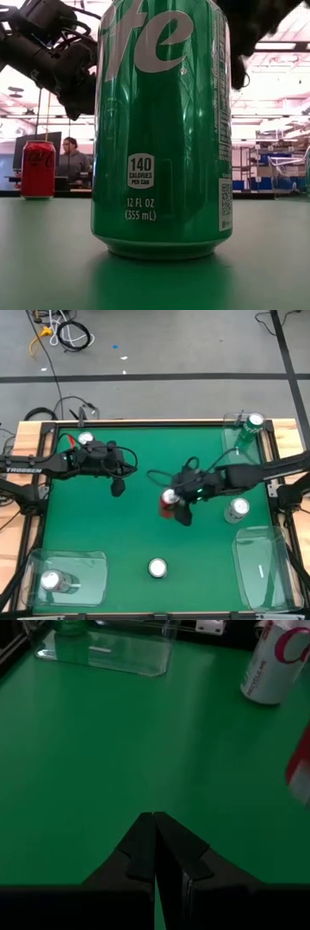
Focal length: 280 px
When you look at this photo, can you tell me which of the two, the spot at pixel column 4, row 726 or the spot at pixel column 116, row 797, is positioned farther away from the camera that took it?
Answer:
The spot at pixel column 4, row 726
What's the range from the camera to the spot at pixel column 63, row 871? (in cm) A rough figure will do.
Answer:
24 centimetres
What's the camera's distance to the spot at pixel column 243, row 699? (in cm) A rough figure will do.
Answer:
44 centimetres
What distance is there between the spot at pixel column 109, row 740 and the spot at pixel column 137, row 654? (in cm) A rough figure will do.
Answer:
22 centimetres
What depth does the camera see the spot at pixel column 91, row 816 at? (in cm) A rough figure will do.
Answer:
28 centimetres
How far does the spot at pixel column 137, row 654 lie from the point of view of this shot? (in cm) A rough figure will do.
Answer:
48 centimetres
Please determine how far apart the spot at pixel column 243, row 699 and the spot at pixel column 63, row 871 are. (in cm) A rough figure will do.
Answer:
36 centimetres
